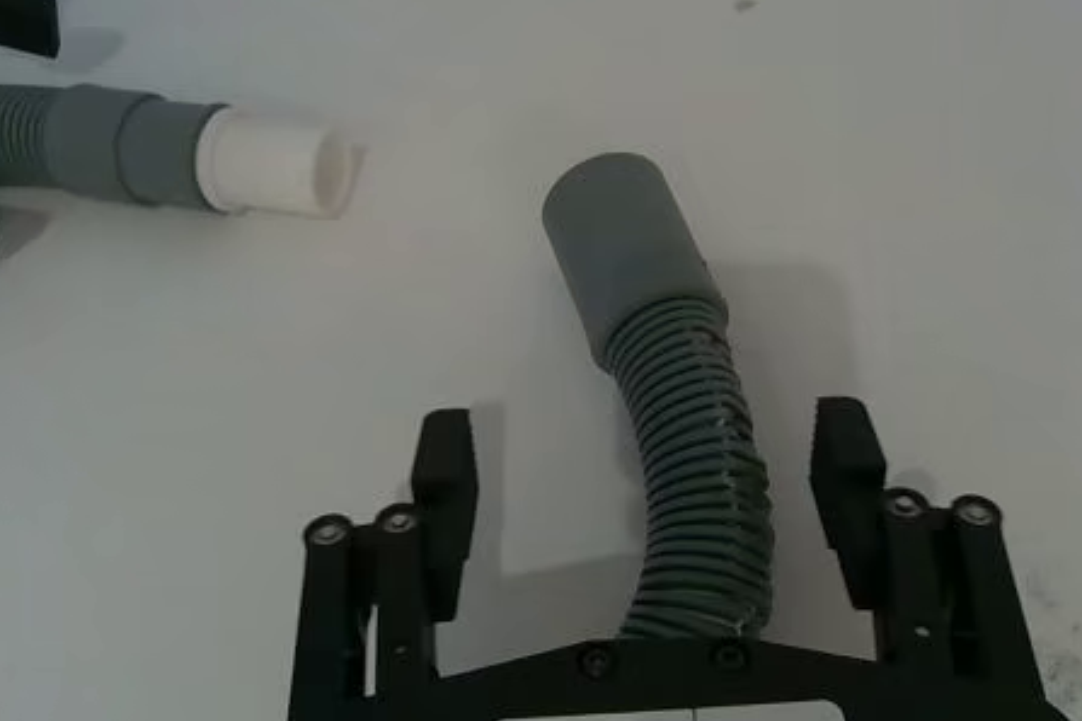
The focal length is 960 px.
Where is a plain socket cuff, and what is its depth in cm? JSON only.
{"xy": [618, 228], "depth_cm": 17.0}
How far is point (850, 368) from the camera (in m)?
0.178
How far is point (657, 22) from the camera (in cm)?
22.5
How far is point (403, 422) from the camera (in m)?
0.184
